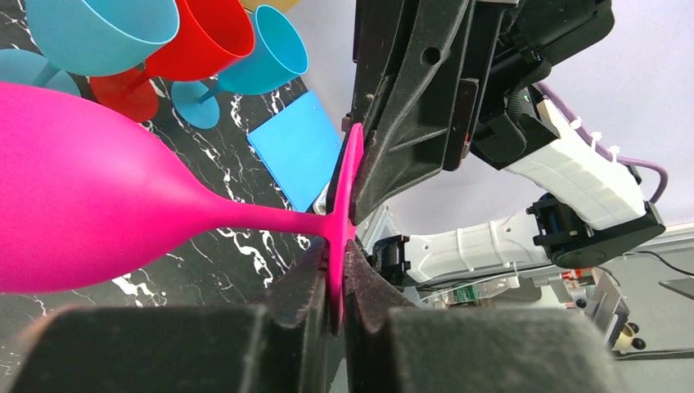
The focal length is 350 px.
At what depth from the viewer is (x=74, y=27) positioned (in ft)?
0.761

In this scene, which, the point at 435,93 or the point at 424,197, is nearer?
the point at 435,93

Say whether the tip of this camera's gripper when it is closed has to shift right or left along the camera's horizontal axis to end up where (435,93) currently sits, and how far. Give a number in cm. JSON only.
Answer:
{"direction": "right", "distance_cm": 5.1}

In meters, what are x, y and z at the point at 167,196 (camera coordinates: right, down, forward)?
(-0.058, -0.001, 0.118)

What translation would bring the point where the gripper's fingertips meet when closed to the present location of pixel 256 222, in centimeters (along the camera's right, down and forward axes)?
(-2.8, -1.0, -2.0)

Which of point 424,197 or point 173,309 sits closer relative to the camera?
point 173,309

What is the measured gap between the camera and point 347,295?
8.7 cm

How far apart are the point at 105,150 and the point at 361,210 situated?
9.4cm

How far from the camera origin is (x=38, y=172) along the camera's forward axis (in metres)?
0.099

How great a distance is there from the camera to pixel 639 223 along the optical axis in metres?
0.377

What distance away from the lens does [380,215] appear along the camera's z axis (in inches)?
33.61

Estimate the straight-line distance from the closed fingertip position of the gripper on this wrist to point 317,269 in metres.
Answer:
0.046

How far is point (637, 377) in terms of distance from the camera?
217.4cm

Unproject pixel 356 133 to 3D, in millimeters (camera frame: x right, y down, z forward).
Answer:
(6, -27, 146)

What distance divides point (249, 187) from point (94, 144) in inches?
16.55

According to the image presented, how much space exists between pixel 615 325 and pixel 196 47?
0.872 meters

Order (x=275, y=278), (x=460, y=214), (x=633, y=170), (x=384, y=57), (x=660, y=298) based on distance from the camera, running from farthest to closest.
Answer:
(x=660, y=298) > (x=460, y=214) > (x=275, y=278) > (x=633, y=170) > (x=384, y=57)

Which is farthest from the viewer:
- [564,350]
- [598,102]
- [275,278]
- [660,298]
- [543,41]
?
[660,298]

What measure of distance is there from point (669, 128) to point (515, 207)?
11.37 inches

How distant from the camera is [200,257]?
0.423m

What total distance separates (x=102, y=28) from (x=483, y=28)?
23.5 cm

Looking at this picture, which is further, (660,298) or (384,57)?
(660,298)

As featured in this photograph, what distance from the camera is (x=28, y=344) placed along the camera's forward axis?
10.81 inches

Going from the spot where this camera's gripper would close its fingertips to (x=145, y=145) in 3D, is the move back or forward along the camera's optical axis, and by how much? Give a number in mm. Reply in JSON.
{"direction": "back", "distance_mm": 30}

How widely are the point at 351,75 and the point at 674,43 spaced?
1.773 feet

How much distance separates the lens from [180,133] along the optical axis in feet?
1.472

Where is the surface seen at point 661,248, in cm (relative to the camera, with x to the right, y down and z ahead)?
(63.3, 9.5, 68.8)
